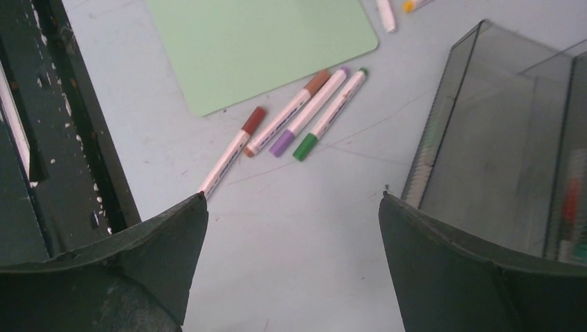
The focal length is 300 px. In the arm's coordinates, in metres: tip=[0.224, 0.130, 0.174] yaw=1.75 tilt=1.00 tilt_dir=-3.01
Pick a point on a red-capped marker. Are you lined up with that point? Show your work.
Red-capped marker: at (231, 153)
Going straight down, the gripper lands at: (282, 199)
Offset right in the image ~ -0.053 m
Offset up in the image ~ 0.046 m
Image right, in the arm's axes = (cos(yaw), sin(yaw)) = (cos(1.75), sin(1.75)) = (-0.178, 0.984)
Image up, in the arm's axes = (-sin(yaw), cos(yaw)) = (-0.984, -0.178)
Move = offset right * image right + offset up * image up = -0.053 * (-0.178, 0.984) + 0.046 * (-0.984, -0.178) = (-0.036, -0.060) m
Goal = tip + move = (0.224, 0.130) + (-0.036, -0.060) = (0.188, 0.070) m
Distance to move = sqrt((-0.036)**2 + (-0.060)**2) = 0.070 m
Lined up (within 0.02 m)? 0.070 >= 0.02, so no
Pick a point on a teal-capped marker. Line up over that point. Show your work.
Teal-capped marker: at (314, 135)
Going straight down, the gripper lands at: (282, 199)
Offset right in the image ~ 0.032 m
Offset up in the image ~ 0.066 m
Image right, in the arm's axes = (cos(yaw), sin(yaw)) = (cos(1.75), sin(1.75)) = (-0.178, 0.984)
Image up, in the arm's axes = (-sin(yaw), cos(yaw)) = (-0.984, -0.178)
Move = offset right * image right + offset up * image up = 0.032 * (-0.178, 0.984) + 0.066 * (-0.984, -0.178) = (-0.071, 0.020) m
Goal = tip + move = (0.224, 0.130) + (-0.071, 0.020) = (0.153, 0.150) m
Distance to move = sqrt((-0.071)**2 + 0.020**2) = 0.074 m
Lined up before moving (within 0.02 m)? 0.074 >= 0.02, so no
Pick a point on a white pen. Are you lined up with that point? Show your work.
White pen: at (327, 91)
Going straight down, the gripper lands at: (282, 199)
Offset right in the image ~ 0.046 m
Offset up in the image ~ 0.114 m
Image right, in the arm's axes = (cos(yaw), sin(yaw)) = (cos(1.75), sin(1.75)) = (-0.178, 0.984)
Image up, in the arm's axes = (-sin(yaw), cos(yaw)) = (-0.984, -0.178)
Move = offset right * image right + offset up * image up = 0.046 * (-0.178, 0.984) + 0.114 * (-0.984, -0.178) = (-0.120, 0.025) m
Goal = tip + move = (0.224, 0.130) + (-0.120, 0.025) = (0.104, 0.155) m
Distance to move = sqrt((-0.120)**2 + 0.025**2) = 0.123 m
Lined up (within 0.02 m)? 0.123 >= 0.02, so no
